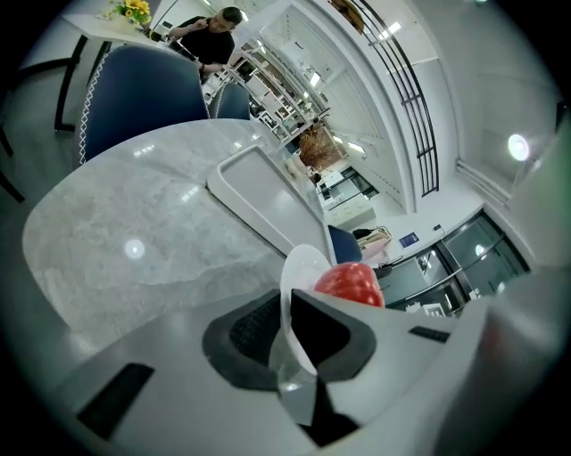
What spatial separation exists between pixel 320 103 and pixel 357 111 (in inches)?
64.89

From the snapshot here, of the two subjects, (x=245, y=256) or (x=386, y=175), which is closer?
(x=245, y=256)

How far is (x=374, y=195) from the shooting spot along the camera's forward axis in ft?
13.927

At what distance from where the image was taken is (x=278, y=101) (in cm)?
179.0

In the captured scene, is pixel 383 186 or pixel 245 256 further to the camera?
pixel 383 186

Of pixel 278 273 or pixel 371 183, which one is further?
pixel 371 183

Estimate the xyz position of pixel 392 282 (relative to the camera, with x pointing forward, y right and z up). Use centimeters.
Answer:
(260.0, 258.5, -137.9)

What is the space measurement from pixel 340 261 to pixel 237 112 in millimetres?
1018

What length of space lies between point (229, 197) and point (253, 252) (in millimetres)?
90

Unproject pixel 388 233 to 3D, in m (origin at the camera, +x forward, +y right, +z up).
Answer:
(2.760, 2.483, -0.195)

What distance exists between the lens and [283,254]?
262 mm

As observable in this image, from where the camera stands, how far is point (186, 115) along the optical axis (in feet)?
0.898

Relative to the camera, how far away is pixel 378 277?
2.424 m

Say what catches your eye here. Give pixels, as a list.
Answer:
- plate (300, 277)
- apple (349, 283)

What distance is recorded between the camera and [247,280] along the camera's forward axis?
16.9cm

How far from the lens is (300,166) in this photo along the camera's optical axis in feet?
1.965

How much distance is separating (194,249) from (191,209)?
0.052 m

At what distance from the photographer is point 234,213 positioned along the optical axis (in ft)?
0.680
